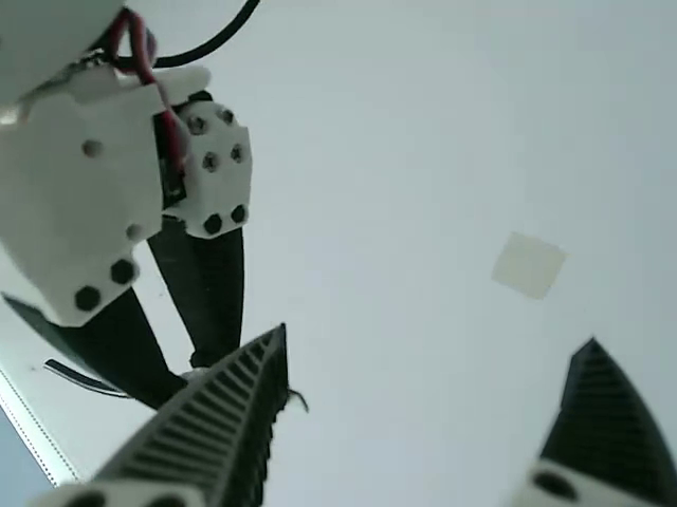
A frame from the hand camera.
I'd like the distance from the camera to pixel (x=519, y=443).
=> Around 44.3 centimeters.
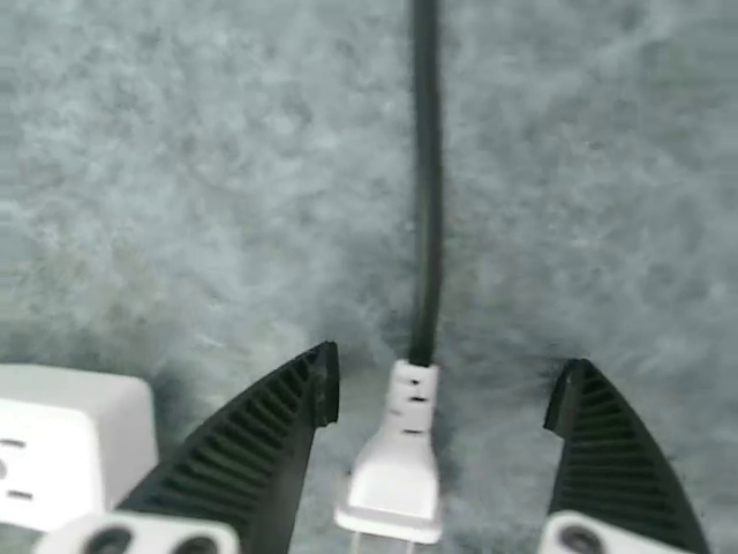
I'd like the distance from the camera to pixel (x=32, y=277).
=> Around 12.3 centimeters.
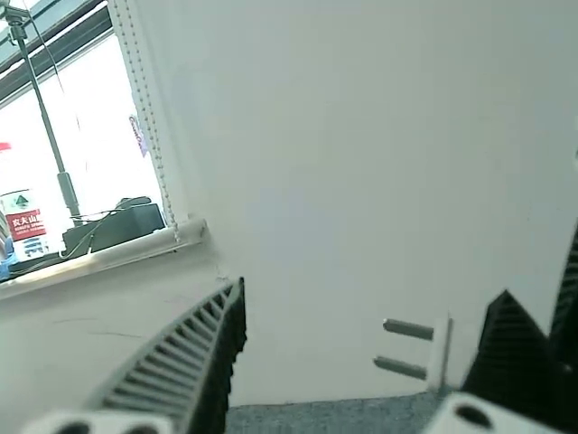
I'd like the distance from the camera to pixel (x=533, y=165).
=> Around 40.3 centimeters.
